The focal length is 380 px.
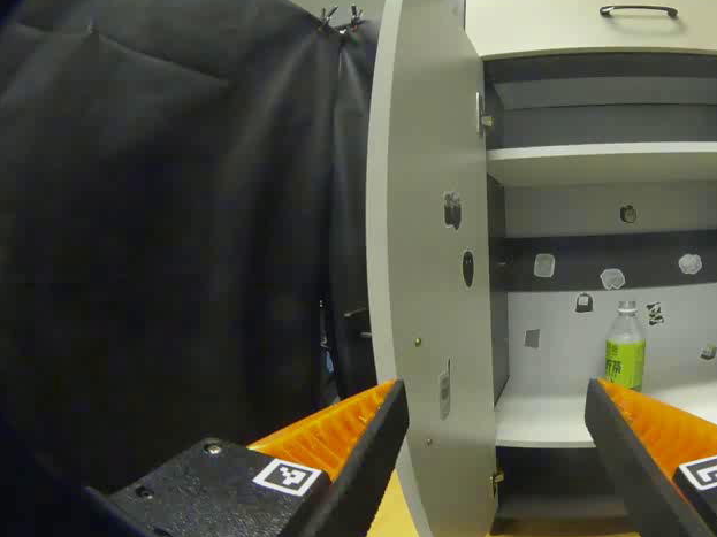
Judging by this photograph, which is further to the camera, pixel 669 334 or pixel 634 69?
pixel 669 334

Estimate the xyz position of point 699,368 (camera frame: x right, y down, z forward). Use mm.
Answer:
(633, 266, 472)

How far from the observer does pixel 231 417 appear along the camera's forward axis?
625 millimetres

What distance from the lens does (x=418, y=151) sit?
0.23m

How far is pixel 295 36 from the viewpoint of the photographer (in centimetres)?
74.3

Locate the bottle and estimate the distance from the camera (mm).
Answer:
(625,347), 405 mm

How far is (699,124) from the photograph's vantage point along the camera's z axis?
427 mm

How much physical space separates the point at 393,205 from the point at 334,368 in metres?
0.78

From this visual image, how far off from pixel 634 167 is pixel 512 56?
0.882 ft

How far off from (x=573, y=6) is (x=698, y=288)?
61.9 cm

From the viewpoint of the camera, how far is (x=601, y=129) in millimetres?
541

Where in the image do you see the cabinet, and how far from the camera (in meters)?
(633, 17), 0.276 meters

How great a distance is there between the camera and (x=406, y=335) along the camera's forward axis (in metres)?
0.21

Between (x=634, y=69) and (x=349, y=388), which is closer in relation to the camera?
(x=634, y=69)

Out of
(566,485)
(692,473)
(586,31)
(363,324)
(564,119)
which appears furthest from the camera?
(363,324)

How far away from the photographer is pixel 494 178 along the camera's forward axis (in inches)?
22.26

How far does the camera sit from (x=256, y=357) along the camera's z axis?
2.300 feet

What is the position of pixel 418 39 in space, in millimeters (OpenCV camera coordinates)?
(29, -185, 217)

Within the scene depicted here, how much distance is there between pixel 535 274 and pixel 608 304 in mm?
158
